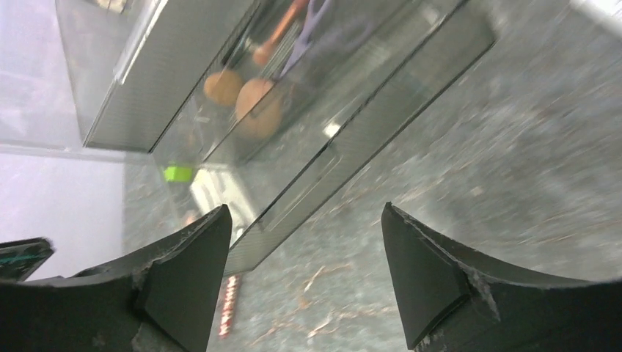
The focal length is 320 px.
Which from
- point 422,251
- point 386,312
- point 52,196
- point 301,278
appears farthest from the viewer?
point 52,196

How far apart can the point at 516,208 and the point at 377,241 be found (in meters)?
0.097

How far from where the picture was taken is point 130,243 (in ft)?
1.912

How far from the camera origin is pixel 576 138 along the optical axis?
0.560ft

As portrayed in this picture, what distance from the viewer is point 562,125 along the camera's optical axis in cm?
17.5

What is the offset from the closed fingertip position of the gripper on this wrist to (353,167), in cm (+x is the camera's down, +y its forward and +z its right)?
(-2.5, 11.6, 3.9)

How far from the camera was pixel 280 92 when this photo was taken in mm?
321

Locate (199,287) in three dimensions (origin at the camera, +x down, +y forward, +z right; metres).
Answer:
(0.037, 0.106, -0.037)

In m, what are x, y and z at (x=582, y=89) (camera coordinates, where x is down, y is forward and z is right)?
(-0.048, 0.170, 0.148)

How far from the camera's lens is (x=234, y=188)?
374mm

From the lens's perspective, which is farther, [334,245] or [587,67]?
[334,245]

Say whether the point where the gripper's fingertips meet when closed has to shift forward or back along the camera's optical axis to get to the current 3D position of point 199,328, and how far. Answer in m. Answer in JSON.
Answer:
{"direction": "back", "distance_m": 0.043}

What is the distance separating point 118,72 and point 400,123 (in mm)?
195

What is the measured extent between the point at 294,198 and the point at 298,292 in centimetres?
8.8

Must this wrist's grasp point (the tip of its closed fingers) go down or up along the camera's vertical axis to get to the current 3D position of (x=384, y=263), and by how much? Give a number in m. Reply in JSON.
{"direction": "down", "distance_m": 0.049}

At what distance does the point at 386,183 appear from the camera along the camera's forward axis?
0.244m

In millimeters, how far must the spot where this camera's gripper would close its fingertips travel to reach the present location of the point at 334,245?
133

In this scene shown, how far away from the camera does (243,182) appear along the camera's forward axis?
0.364 m

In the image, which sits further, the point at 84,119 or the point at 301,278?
the point at 301,278

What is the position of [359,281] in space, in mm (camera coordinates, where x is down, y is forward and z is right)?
(84, 255, 40)

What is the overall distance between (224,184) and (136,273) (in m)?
0.322

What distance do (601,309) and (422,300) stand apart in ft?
0.198

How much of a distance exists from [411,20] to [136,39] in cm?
19.0

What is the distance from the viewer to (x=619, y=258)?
0.157 meters

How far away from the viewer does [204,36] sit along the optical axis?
195 mm

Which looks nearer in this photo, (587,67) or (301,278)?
(587,67)

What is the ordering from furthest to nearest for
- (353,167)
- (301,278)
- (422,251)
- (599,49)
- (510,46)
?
(301,278), (353,167), (510,46), (599,49), (422,251)
